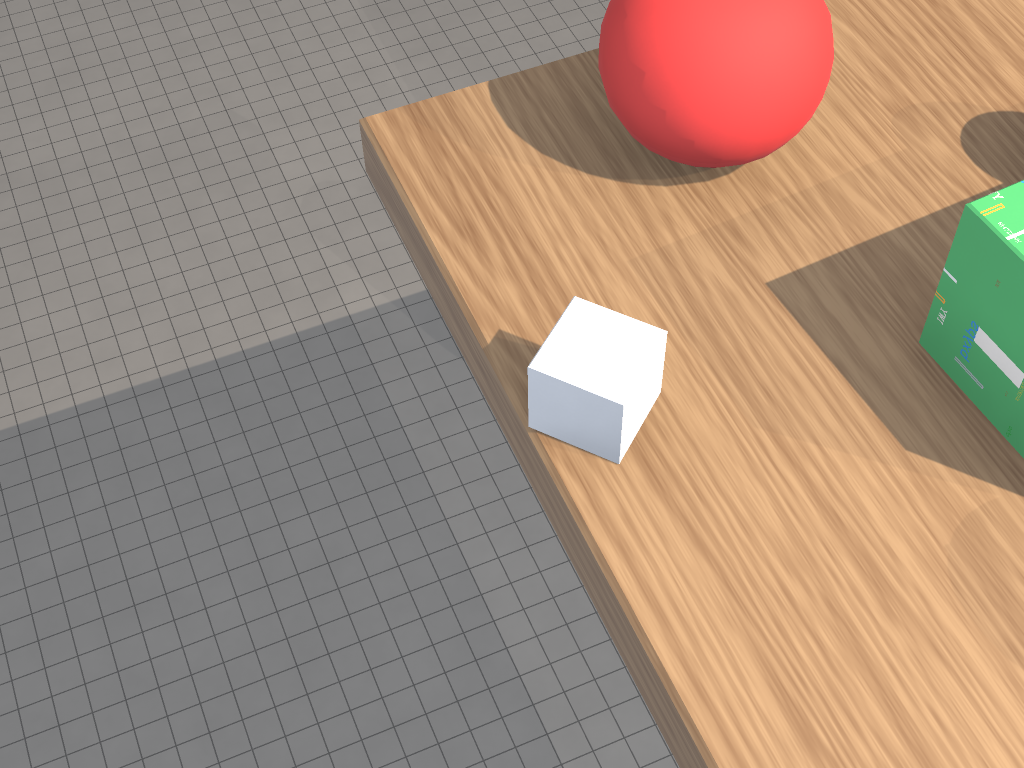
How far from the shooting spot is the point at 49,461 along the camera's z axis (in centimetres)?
151.5

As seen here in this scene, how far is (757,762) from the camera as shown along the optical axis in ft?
1.172

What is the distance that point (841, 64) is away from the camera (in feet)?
1.716

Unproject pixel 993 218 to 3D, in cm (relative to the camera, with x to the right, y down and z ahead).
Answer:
(13.4, -4.6, 38.6)

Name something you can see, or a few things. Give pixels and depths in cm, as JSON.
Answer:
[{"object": "block", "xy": [596, 379], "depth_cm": 39.6}]

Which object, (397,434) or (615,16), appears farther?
(397,434)

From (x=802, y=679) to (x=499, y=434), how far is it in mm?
1158

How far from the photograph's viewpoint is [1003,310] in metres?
0.394

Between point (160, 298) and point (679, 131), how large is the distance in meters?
1.293

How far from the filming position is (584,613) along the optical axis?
1.390 m

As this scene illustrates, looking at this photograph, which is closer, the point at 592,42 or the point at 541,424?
the point at 541,424

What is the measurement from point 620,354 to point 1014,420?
11.8 centimetres

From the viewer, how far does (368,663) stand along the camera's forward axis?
4.465 ft

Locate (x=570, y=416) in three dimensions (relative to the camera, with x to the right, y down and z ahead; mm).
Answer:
(17, 10, 407)

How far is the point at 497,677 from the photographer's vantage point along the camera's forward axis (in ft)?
4.427

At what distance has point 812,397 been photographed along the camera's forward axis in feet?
1.405

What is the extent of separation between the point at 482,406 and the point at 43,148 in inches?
28.40

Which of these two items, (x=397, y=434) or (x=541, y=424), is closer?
(x=541, y=424)
